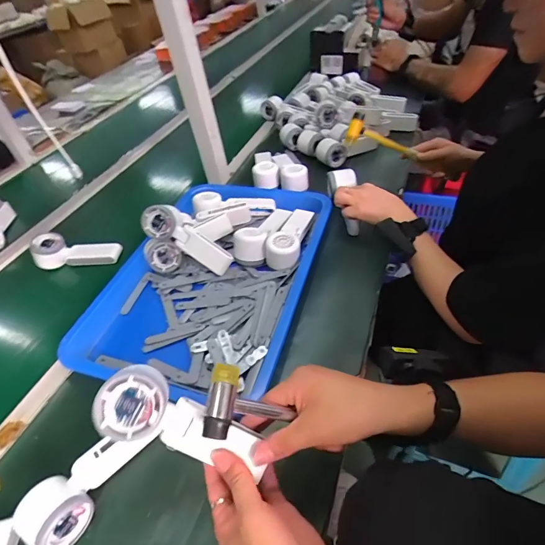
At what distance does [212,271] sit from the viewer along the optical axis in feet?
2.071

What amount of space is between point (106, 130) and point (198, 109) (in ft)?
2.848

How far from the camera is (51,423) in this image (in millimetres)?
483

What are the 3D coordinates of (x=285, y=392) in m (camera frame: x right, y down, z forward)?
(0.012, 0.116, 0.340)

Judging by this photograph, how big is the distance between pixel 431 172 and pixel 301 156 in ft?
1.109

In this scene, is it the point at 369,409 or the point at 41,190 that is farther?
the point at 41,190

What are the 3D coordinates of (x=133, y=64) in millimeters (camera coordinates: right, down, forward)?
(-827, -1236, 2093)

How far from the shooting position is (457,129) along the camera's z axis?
121.9cm

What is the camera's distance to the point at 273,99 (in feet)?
3.670

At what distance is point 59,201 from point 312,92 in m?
0.972

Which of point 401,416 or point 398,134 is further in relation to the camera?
point 398,134

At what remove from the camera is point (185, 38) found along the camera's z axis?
0.652 m

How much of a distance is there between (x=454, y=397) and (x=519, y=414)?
84 mm

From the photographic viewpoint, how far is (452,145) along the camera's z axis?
69.7 cm

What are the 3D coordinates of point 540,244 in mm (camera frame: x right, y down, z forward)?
(340, -36, 446)

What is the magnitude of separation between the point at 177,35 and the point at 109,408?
65.5 centimetres

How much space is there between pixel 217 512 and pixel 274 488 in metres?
0.066

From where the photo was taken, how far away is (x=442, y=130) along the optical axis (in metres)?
1.228

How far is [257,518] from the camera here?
279mm

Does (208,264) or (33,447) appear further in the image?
(208,264)

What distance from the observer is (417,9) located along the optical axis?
164.0cm

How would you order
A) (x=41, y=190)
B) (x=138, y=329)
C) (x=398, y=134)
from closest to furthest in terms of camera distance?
(x=138, y=329)
(x=398, y=134)
(x=41, y=190)

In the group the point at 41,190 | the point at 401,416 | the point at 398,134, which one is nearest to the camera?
the point at 401,416
